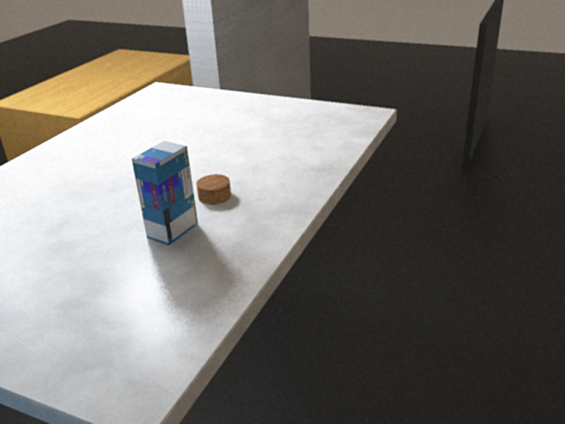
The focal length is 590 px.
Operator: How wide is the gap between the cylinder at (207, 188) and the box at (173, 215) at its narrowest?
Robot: roughly 55 mm
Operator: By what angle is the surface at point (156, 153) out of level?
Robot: roughly 0 deg
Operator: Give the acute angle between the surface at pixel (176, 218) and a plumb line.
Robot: roughly 0 deg
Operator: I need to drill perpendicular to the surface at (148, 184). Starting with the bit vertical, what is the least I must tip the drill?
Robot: roughly 90 deg
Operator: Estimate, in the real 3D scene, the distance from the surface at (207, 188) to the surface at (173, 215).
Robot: roughly 115 mm
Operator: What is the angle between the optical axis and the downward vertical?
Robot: roughly 59 deg
